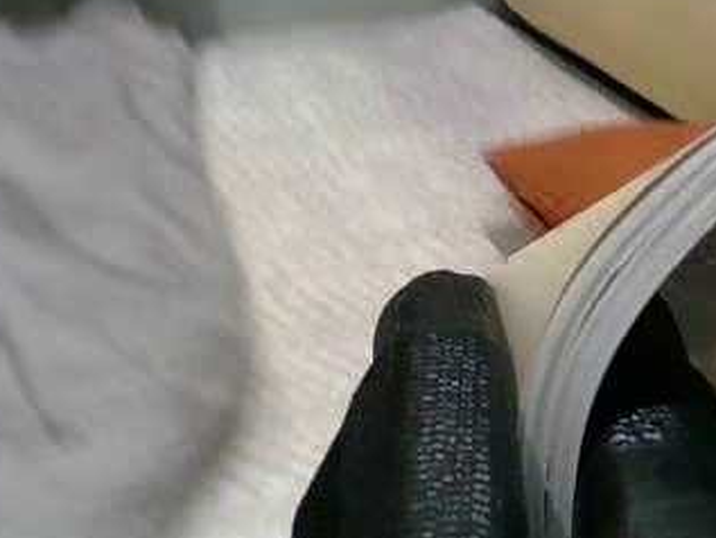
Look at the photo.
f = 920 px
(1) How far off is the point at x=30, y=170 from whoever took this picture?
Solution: 0.752m
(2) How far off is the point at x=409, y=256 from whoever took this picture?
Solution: 0.708m
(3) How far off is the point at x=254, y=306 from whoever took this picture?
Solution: 0.660m
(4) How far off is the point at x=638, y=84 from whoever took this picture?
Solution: 0.897m
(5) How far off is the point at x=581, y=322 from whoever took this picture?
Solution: 0.069m
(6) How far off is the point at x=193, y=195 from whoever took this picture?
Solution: 0.744m
